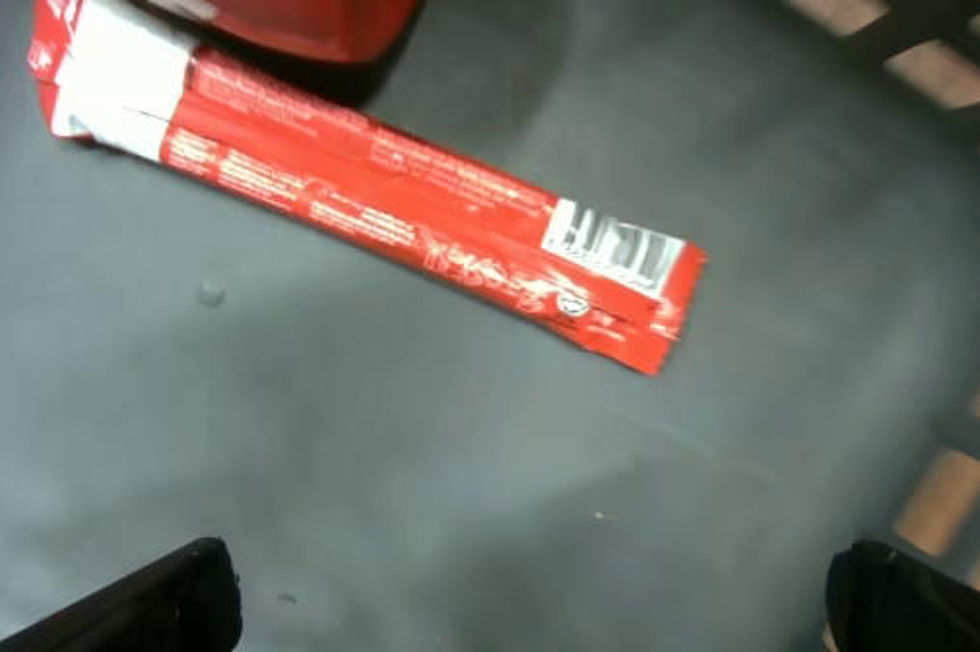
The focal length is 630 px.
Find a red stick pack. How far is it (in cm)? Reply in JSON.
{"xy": [146, 94], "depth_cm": 12.9}
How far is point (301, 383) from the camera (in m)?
0.156
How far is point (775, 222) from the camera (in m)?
0.158
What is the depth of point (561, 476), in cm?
16.6
